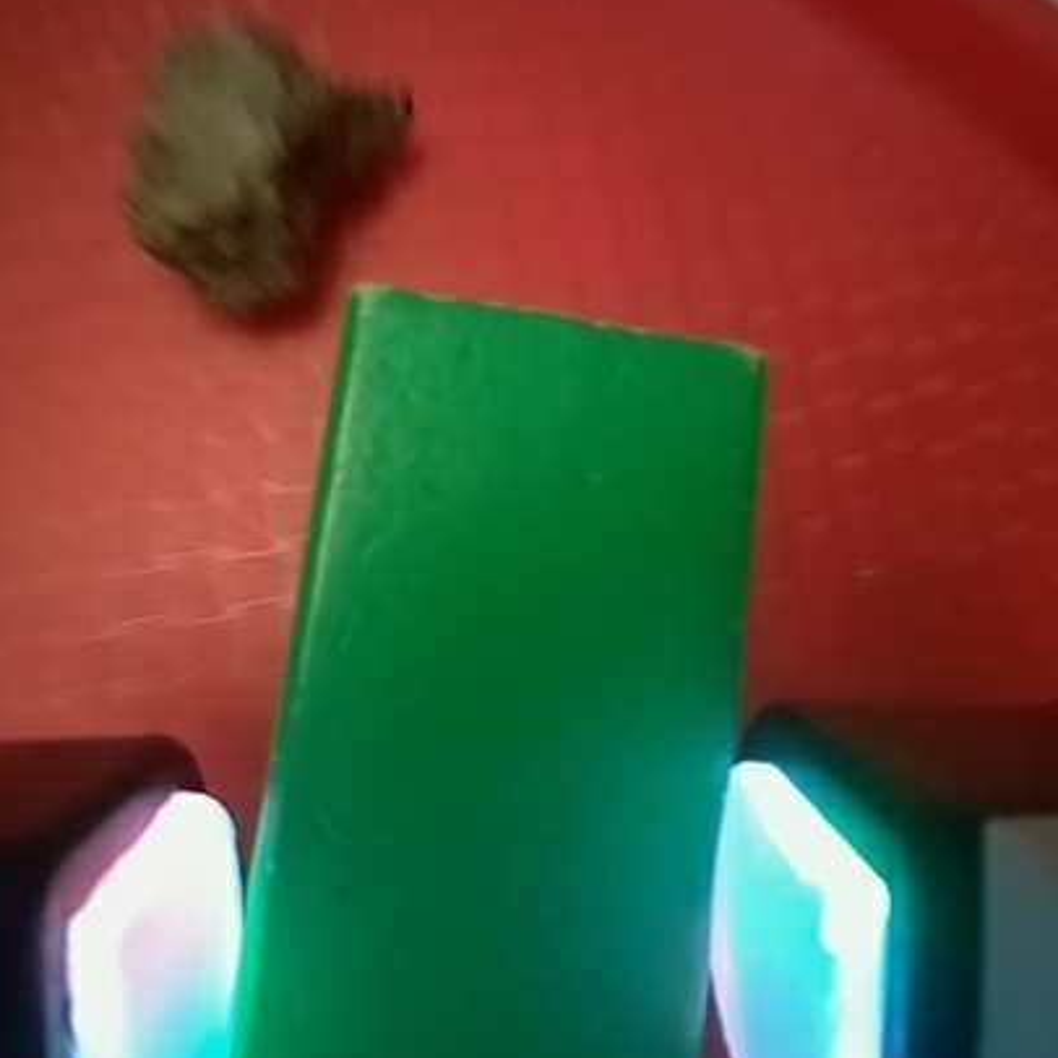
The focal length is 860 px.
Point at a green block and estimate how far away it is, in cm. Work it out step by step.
Position in the image: (519, 704)
Endpoints: (284, 687), (736, 742)
Size in pixels = √((736 - 284)² + (742 - 687)²) = 455 px
Real size ≈ 3.9 cm
Depth = focal length · real size / size in pixels = 860 · 3.9 / 455 = 7.4 cm
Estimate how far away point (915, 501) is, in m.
0.135
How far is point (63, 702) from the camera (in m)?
0.129
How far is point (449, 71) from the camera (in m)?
0.138
